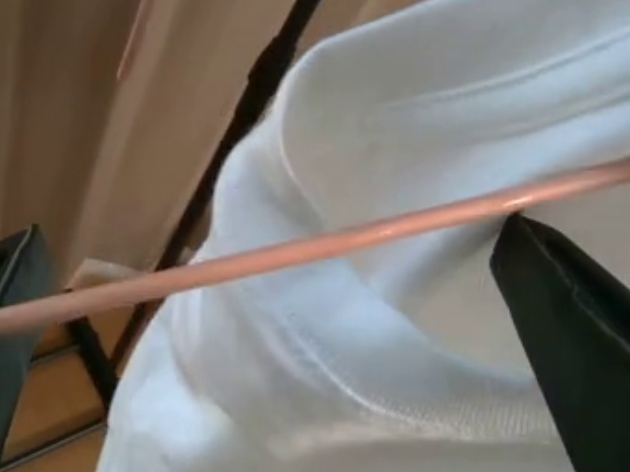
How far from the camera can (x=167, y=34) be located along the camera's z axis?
720mm

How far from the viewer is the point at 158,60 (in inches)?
29.38

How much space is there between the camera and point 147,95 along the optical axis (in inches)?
31.12

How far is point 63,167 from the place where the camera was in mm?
837

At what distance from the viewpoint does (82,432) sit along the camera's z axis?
1090 millimetres

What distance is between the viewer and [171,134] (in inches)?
34.09

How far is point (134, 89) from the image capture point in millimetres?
772

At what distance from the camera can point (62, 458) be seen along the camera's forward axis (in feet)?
3.43

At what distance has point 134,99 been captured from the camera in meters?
0.78
